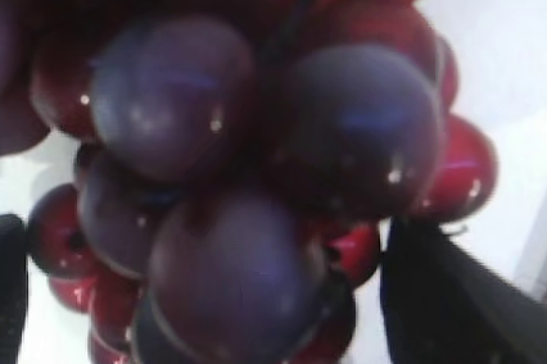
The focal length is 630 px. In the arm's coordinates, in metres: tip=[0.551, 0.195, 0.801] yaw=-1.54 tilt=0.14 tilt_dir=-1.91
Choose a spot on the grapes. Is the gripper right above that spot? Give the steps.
Grapes: pixel (206, 137)
Spot straight below the gripper: (185, 163)
Error right in the image ≈ -0.006 m (as if seen from straight overhead; perspective puts the point's pixel right of the landing spot)
Error up in the image ≈ 0.045 m
Image right, in the arm's axes = (cos(yaw), sin(yaw)) = (cos(-1.54), sin(-1.54)) = (0.031, -1.000)
Image up, in the arm's axes = (-sin(yaw), cos(yaw)) = (1.000, 0.031)
Move = error right × image right + error up × image up = -0.006 × (0.031, -1.000) + 0.045 × (1.000, 0.031) = (0.045, 0.007) m
New position = tip + move = (0.551, 0.195) + (0.045, 0.007) = (0.596, 0.202) m
Length of the move = √(0.045² + 0.007²) = 0.046 m
Lined up (within 0.02 m)? 0.046 ≥ 0.02, so no
